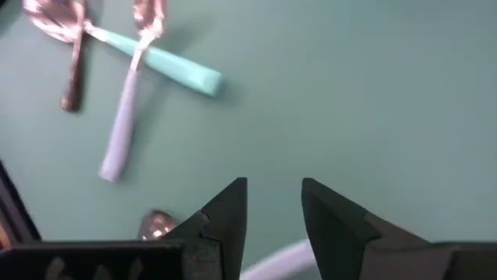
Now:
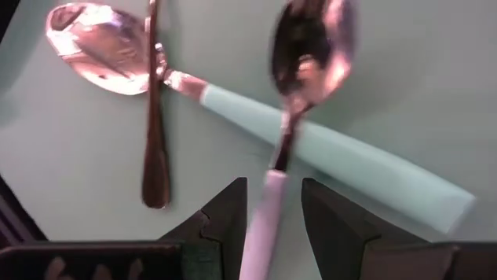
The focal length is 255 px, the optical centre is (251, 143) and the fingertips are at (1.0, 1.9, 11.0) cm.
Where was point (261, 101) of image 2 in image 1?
[133, 39]
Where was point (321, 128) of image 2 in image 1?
[157, 49]
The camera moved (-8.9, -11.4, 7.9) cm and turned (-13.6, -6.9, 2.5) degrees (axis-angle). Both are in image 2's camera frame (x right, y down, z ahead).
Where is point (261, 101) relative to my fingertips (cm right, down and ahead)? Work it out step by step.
Match in image 1: (133, 39)
Lens distortion: small
Corrected for the turn = (133, 39) rotated by (13.6, 6.9, -2.5) degrees = (150, -27)
Disparity in y = -27 - 101 = -128 px
Pixels from centre = -27 - 143 = -170 px
Depth = (focal length * move down - pixels from centre * move ahead) / disparity = (255 * (-11.4) - (-170) * 7.9) / (-128) = (-2907 - (-1343)) / (-128) = -1564 / (-128) = 12.2 cm
Right of the camera = (x - centre x) * depth / focal length = (261 - 251) * 12.2 / 255 = 0.5 cm
Down from the camera = (y - centre y) * depth / focal length = (101 - 143) * 12.2 / 255 = -2.0 cm
From the fingertips = (right, down, depth) - fingertips = (0.5, -2.0, 12.2) - (1.0, 1.9, 11.0) = (-0.5, -3.9, 1.2) cm
Is that point where the fingertips would close? no
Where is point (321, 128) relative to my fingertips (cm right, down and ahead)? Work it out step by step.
Match in image 1: (157, 49)
Lens distortion: small
Corrected for the turn = (157, 49) rotated by (13.6, 6.9, -2.5) degrees = (176, -18)
Disparity in y = -18 - 128 = -146 px
Pixels from centre = -18 - 143 = -161 px
Depth = (focal length * move down - pixels from centre * move ahead) / disparity = (255 * (-11.4) - (-161) * 7.9) / (-146) = (-2907 - (-1271.9)) / (-146) = -1635.1 / (-146) = 11.2 cm
Right of the camera = (x - centre x) * depth / focal length = (321 - 251) * 11.2 / 255 = 3.1 cm
Down from the camera = (y - centre y) * depth / focal length = (128 - 143) * 11.2 / 255 = -0.7 cm
From the fingertips = (right, down, depth) - fingertips = (3.1, -0.7, 11.2) - (1.0, 1.9, 11.0) = (2.1, -2.6, 0.2) cm
Is that point where the fingertips would close? no
